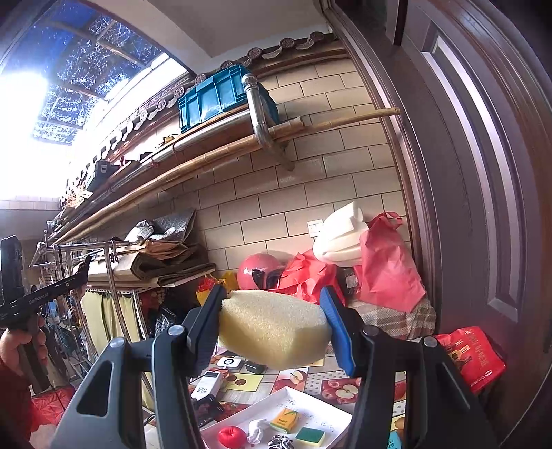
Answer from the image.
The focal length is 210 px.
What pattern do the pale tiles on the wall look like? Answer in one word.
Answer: brick
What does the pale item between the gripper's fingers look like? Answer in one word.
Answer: sponge
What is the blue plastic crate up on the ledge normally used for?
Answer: storing or carrying things
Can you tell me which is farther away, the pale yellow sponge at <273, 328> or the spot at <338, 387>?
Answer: The spot at <338, 387>
